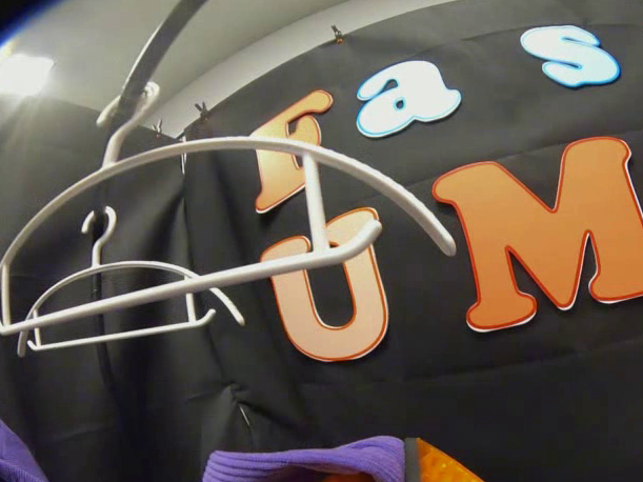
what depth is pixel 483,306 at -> 50 cm
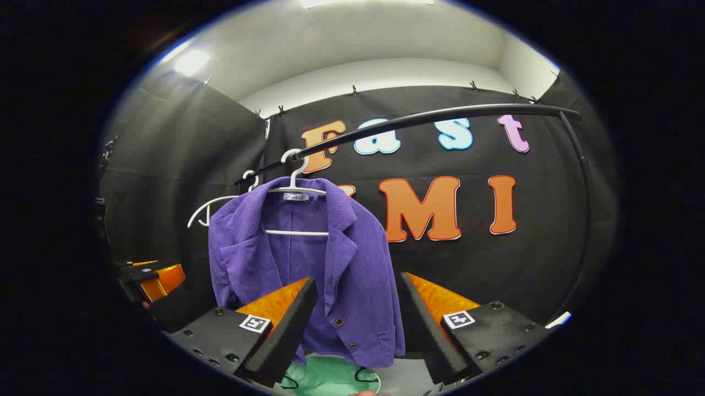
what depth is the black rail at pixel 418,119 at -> 22 cm
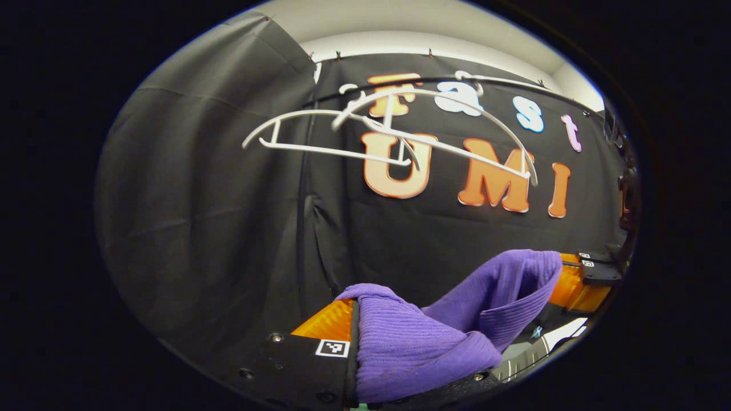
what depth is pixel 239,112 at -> 37 cm
